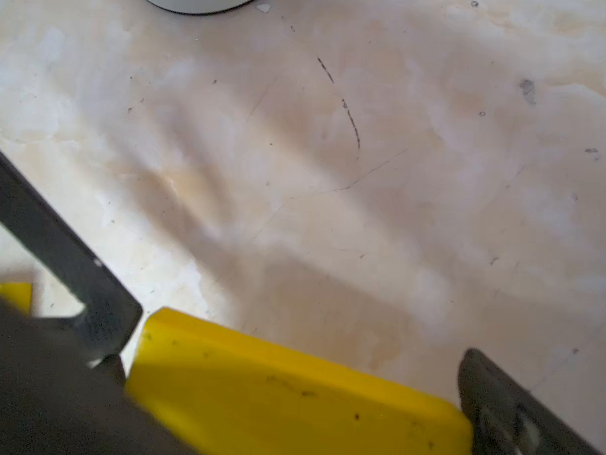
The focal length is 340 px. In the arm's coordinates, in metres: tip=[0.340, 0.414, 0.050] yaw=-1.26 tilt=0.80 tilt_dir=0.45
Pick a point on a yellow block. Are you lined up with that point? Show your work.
Yellow block: pixel (299, 422)
Going straight down, the gripper lands at: (283, 379)
Error right in the picture: about 0.005 m
Error up in the picture: about -0.008 m
Picture right, in the arm's axes = (cos(yaw), sin(yaw)) = (cos(-1.26), sin(-1.26)) = (0.306, -0.952)
Picture up, in the arm's axes = (-sin(yaw), cos(yaw)) = (0.952, 0.306)
Move = error right * picture right + error up * picture up = 0.005 * (0.306, -0.952) + (-0.008) * (0.952, 0.306) = (-0.006, -0.007) m
Goal = tip + move = (0.340, 0.414) + (-0.006, -0.007) = (0.334, 0.407) m
Length of the move = sqrt((-0.006)^2 + (-0.007)^2) = 0.009 m
Lined up (within 0.02 m)? 0.009 < 0.02, so yes
